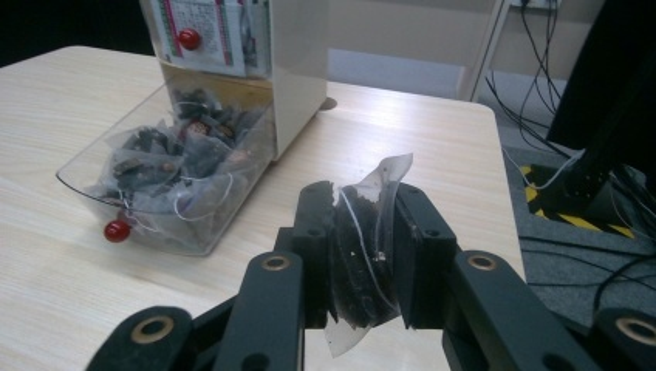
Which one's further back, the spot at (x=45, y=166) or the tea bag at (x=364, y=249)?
the spot at (x=45, y=166)
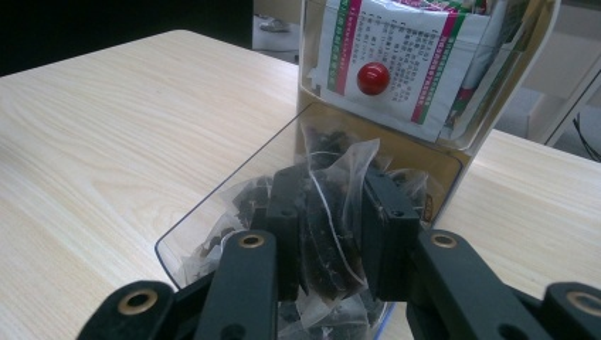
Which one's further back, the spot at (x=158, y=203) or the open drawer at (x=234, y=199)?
the spot at (x=158, y=203)
